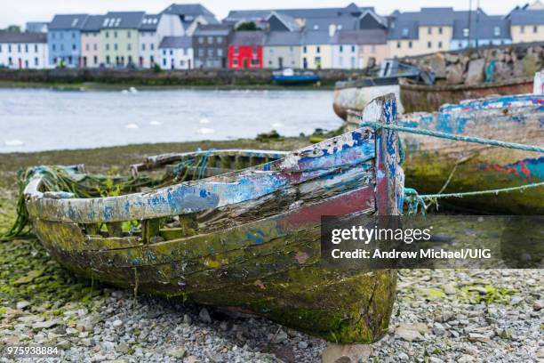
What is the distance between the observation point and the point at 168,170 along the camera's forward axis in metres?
9.03

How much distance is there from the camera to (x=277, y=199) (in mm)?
5027

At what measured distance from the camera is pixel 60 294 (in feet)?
22.9

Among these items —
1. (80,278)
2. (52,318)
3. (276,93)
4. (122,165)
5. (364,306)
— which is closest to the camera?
(364,306)

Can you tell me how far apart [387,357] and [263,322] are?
122 cm

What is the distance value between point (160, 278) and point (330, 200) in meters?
1.80

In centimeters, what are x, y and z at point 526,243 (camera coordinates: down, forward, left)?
(78, 859, -320)

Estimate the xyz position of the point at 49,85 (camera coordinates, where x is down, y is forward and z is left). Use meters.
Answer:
(-10.76, 77.06, 25.08)

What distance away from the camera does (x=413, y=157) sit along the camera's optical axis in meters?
10.2

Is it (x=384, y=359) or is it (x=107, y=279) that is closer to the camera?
(x=384, y=359)

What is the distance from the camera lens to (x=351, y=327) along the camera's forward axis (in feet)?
16.8

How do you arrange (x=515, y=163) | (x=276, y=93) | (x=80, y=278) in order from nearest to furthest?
(x=80, y=278) < (x=515, y=163) < (x=276, y=93)

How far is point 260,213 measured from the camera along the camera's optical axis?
511 cm

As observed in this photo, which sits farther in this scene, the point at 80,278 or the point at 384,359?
the point at 80,278

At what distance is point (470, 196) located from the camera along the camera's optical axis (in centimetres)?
974

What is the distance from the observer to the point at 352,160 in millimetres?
4828

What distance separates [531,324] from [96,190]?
5.67 meters

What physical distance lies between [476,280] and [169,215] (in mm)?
3450

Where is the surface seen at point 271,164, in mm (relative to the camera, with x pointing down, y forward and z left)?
(-127, 5012, 3)

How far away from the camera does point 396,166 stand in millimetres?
4973

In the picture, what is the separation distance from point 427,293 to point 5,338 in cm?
391

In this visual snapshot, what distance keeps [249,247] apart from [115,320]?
177cm

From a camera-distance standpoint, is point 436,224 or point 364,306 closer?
point 364,306
